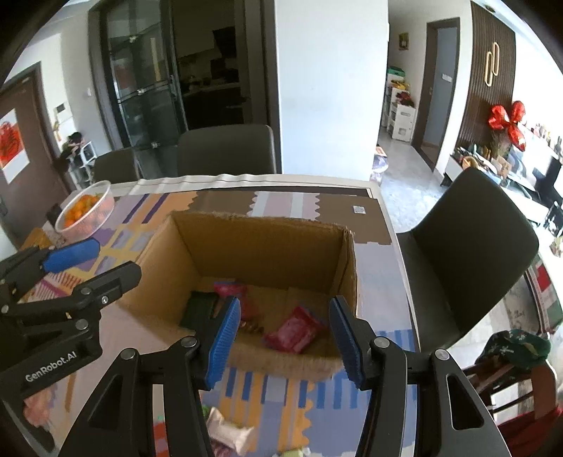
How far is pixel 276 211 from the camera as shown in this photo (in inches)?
19.59

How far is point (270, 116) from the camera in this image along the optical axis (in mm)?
1157

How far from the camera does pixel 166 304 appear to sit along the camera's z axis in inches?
10.37

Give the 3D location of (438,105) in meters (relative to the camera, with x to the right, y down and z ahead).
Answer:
(2.213, -1.961, 2.048)

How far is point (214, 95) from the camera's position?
2.640 m

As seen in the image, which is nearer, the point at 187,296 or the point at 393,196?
the point at 187,296

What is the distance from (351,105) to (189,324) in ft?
4.238

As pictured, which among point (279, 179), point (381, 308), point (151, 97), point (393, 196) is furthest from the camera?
point (393, 196)

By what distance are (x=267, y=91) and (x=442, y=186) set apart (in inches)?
84.89

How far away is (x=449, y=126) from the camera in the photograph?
163.9 centimetres

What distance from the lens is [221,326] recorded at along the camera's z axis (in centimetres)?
9.0

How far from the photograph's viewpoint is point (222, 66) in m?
2.531

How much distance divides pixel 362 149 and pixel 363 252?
108.1 centimetres

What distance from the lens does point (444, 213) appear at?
1.842 feet

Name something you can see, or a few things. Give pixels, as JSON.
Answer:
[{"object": "dark chair", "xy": [472, 253]}]

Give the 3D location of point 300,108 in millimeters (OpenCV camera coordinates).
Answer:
(93, -781, 1096)

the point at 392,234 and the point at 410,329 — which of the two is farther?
the point at 392,234

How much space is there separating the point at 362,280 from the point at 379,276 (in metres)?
0.035
